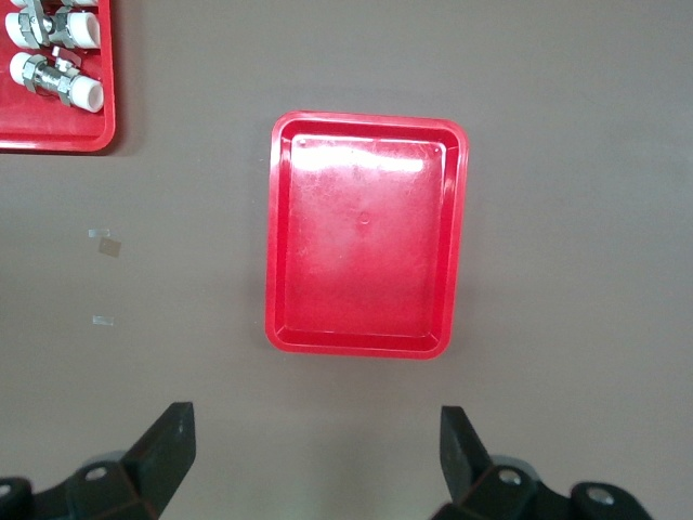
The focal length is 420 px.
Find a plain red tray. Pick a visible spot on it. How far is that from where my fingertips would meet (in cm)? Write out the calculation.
Where the fingertips would meet: at (321, 414), depth ≈ 16.4 cm
Plain red tray: at (366, 189), depth ≈ 59.5 cm
Ahead = object depth - fingertip depth = 59.5 - 16.4 = 43.1 cm
Right of the fingertips ≈ 3.5 cm
Down from the fingertips ≈ -16.3 cm
Straight-line distance = √(ahead² + right² + down²) = √(43.1² + 3.5² + (-16.3)²) = 46.2 cm
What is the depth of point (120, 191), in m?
0.599
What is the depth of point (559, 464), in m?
0.656
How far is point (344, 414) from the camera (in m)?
0.647
